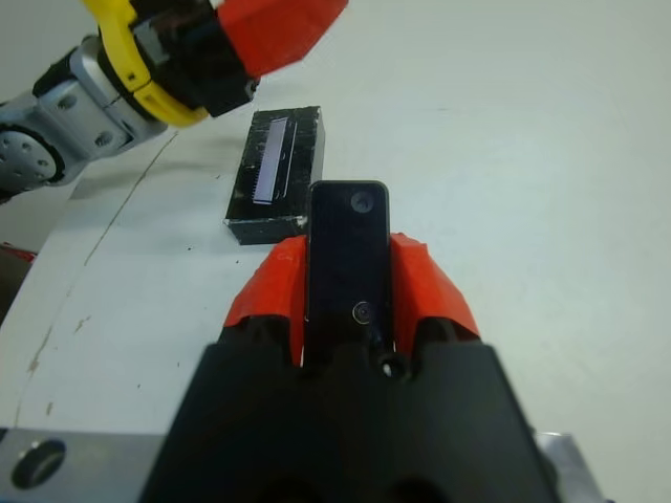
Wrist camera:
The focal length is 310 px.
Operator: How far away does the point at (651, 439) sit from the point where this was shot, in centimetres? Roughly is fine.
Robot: 14
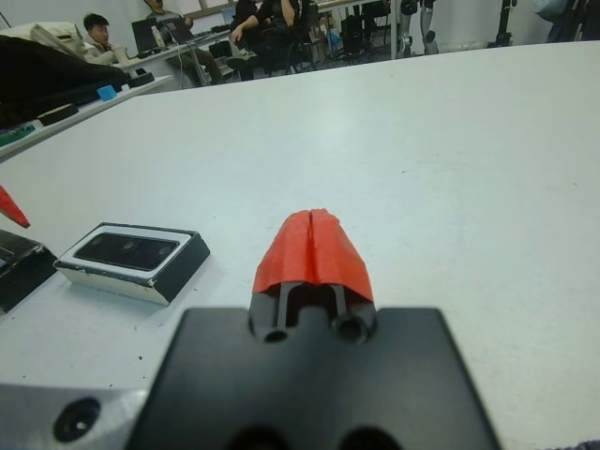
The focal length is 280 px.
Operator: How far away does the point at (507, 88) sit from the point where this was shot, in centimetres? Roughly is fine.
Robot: 33
